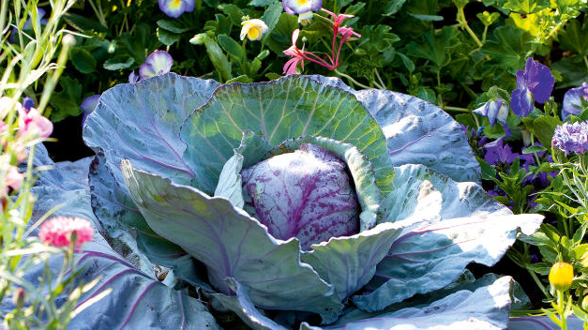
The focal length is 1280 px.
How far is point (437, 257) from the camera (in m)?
1.108
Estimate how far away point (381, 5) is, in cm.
146.8
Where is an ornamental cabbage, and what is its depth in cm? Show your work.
Pixel: (293, 216)
Opposite edges: (41, 189), (533, 231)
Apparent size = √((533 - 41)² + (231 - 189)²) = 494 px
True size ≈ 42.5 cm
Depth = focal length × true size / apparent size = 1280 × 42.5 / 494 = 110.1 cm
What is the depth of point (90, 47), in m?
1.438
